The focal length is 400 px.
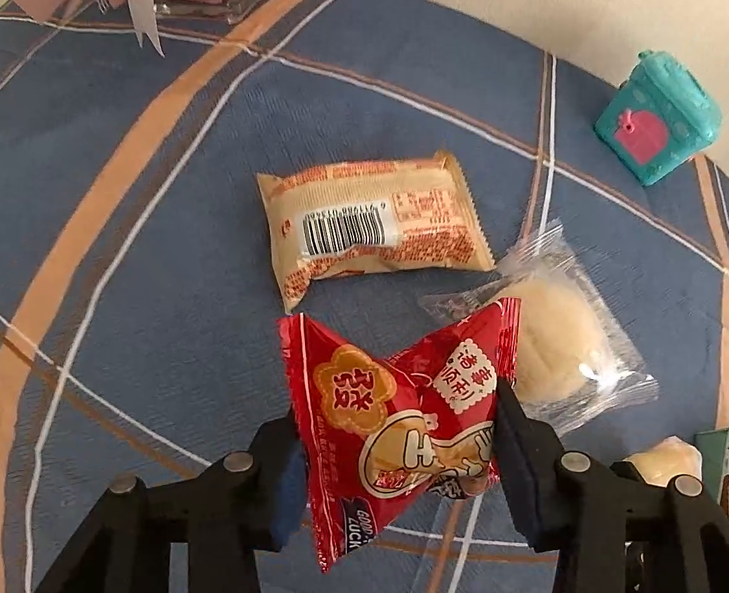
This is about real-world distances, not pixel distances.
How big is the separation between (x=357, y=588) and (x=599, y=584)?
13.0 centimetres

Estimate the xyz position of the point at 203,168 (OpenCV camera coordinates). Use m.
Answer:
(-0.085, -0.065, 0.188)

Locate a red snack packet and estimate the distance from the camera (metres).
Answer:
[404, 411], 0.092 metres

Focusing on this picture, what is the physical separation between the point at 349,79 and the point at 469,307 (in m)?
0.161

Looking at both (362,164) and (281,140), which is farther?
(281,140)

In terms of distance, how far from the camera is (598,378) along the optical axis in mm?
144

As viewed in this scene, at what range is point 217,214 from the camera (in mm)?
181

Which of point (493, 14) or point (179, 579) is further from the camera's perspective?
point (493, 14)

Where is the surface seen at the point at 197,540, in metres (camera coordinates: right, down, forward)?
(-0.031, 0.043, 0.056)

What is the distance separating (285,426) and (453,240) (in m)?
0.110

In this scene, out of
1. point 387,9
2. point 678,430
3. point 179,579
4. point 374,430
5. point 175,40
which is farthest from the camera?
point 387,9

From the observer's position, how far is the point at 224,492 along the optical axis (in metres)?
0.070

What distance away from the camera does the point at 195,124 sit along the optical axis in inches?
7.69

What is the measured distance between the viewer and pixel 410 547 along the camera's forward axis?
0.146 metres

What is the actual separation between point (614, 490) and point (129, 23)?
386mm

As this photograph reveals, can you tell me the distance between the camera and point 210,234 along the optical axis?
0.177m

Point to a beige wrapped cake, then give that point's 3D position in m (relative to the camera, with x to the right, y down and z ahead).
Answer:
[372, 223], at (0.003, -0.029, 0.155)

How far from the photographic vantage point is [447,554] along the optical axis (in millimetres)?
147

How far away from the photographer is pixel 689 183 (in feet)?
0.882

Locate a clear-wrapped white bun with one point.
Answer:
(560, 346)
